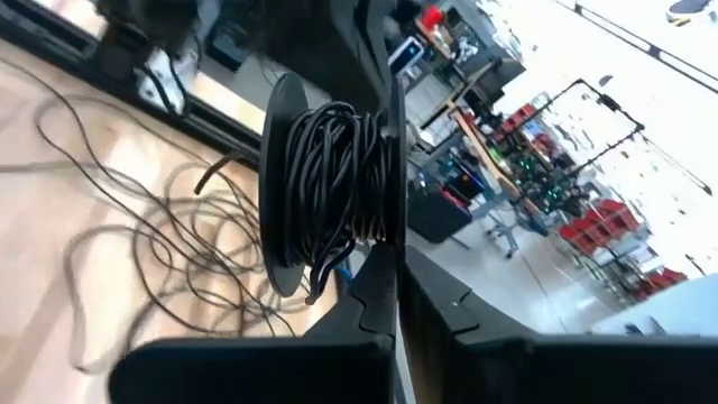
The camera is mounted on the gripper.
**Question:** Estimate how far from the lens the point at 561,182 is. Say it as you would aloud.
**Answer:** Three hundred thirty centimetres.

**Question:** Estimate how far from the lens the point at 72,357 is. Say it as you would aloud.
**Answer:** Twenty-six centimetres.

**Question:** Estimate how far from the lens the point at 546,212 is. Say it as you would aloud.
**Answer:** Three hundred forty-three centimetres.

